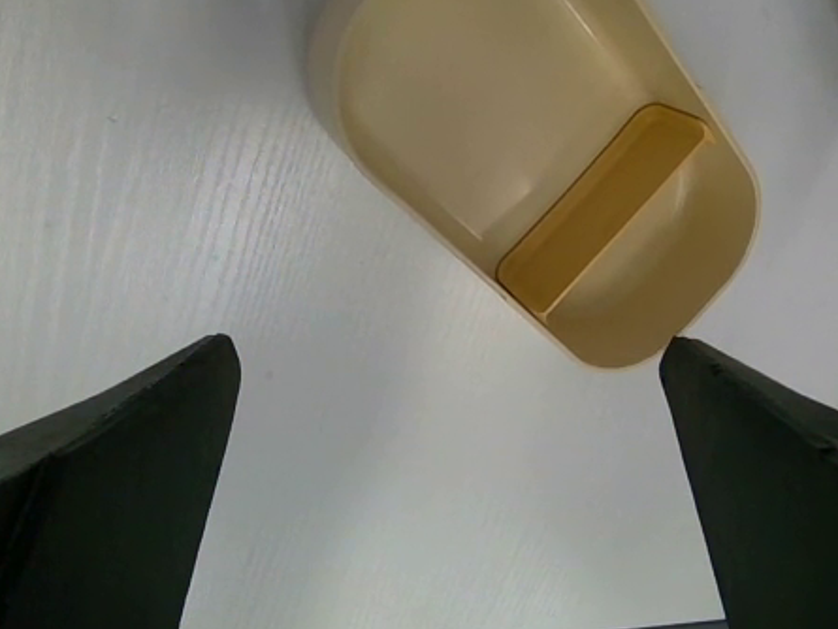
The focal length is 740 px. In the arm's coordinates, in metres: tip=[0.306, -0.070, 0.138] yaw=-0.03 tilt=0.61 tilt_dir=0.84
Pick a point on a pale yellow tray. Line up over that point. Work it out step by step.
Pale yellow tray: at (496, 78)
Going straight down, the gripper lands at: (307, 178)
Error right in the image: about 0.071 m
Error up in the image: about 0.031 m
Image right, in the arm's axes = (cos(yaw), sin(yaw)) = (cos(-0.03), sin(-0.03)) = (1.000, -0.030)
Image up, in the arm's axes = (-sin(yaw), cos(yaw)) = (0.030, 1.000)
Move = error right * image right + error up * image up = 0.071 * (1.000, -0.030) + 0.031 * (0.030, 1.000) = (0.072, 0.029) m
New position = tip + move = (0.306, -0.070) + (0.072, 0.029) = (0.378, -0.041) m
Distance to move = sqrt(0.072^2 + 0.029^2) = 0.078 m
Already lined up (within 0.02 m)? 0.078 >= 0.02, so no
